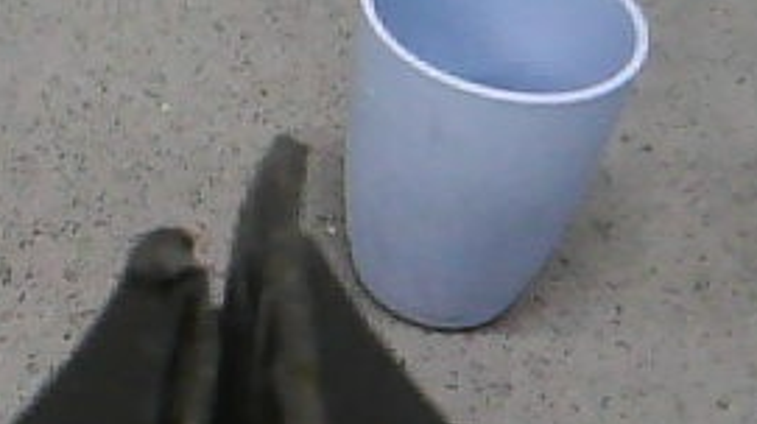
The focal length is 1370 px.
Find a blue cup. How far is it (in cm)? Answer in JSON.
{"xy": [504, 46], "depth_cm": 42.0}
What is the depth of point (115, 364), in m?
0.097
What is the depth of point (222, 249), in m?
0.436
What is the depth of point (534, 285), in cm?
43.6
